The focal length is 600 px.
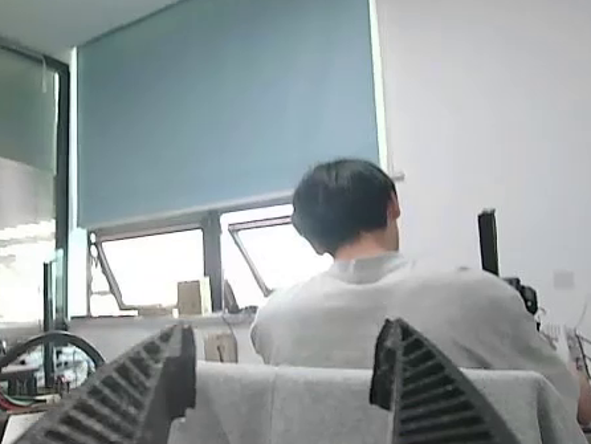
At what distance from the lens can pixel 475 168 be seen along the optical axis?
74.32 inches

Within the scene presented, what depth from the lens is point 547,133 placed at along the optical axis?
179.6 centimetres

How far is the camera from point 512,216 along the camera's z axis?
1819 mm

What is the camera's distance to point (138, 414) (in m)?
0.100

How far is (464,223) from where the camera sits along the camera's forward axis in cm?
188.8

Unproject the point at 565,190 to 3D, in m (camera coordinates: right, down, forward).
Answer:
(0.764, -0.089, 1.754)

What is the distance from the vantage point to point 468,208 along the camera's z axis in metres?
1.885

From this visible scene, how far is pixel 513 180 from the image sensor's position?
1828 millimetres

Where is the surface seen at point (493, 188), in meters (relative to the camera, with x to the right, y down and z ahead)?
(0.598, -0.099, 1.855)

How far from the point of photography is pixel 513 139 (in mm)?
1842

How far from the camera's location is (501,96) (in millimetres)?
1878
